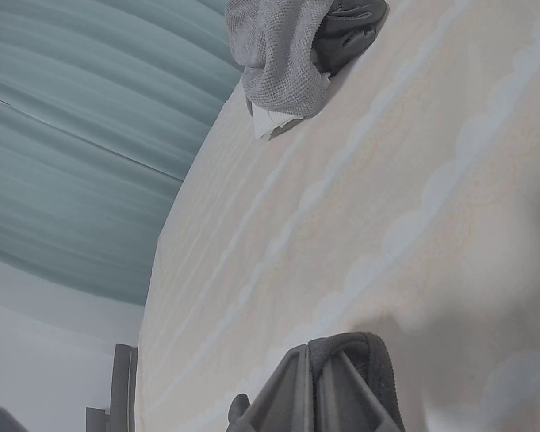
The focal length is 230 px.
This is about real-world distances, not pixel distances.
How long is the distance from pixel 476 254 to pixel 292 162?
0.561 ft

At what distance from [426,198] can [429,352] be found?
0.067m

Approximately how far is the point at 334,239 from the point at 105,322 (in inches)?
103.93

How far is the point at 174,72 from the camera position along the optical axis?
3.803 feet

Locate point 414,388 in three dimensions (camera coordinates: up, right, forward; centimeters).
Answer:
(-6.7, 5.4, 6.3)

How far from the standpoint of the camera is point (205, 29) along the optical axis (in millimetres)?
1055

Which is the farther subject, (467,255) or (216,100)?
(216,100)

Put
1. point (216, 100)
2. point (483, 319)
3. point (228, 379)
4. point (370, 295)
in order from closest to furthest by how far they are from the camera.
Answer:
point (483, 319), point (370, 295), point (228, 379), point (216, 100)

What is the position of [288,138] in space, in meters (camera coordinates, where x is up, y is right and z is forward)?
(0.084, 0.019, 0.241)

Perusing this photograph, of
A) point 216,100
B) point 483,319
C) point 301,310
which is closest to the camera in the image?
point 483,319

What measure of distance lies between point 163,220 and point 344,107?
181.0 centimetres

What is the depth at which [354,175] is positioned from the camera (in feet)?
0.446

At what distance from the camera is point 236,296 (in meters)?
0.215

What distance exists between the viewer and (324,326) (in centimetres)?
11.4

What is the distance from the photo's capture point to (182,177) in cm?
156.2

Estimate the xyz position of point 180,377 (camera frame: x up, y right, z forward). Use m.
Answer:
(-0.240, -0.144, 0.295)

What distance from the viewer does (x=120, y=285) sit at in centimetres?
202.2

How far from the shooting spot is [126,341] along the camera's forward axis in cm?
191.2

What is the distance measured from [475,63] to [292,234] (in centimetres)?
16.3

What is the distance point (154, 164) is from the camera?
4.809 ft

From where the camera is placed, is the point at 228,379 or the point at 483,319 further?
the point at 228,379

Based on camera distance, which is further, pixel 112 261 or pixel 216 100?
pixel 112 261

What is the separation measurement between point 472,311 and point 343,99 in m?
0.180
